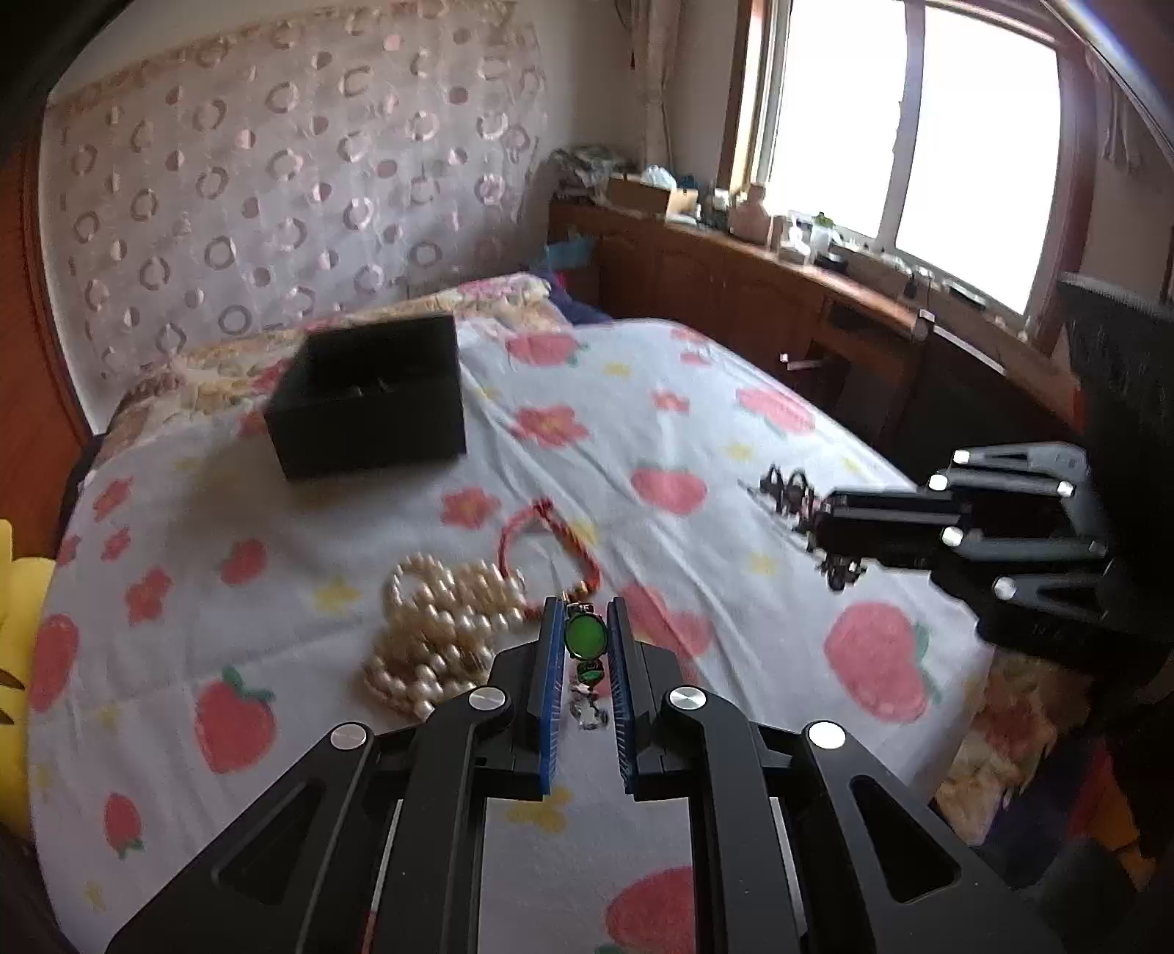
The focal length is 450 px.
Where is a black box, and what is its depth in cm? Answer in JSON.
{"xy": [368, 395], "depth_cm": 23.2}
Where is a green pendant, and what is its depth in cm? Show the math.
Location: (585, 634)
Edge pixels: (586, 613), (586, 660)
Span in pixels = 660 - 613 = 47 px
Real span ≈ 1.2 cm
Depth = focal length · real span / span in pixels = 450 · 1.2 / 47 = 11.5 cm
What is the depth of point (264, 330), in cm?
151.5
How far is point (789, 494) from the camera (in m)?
0.153
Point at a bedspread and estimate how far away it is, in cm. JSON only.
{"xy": [213, 617], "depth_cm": 17.2}
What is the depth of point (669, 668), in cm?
9.1
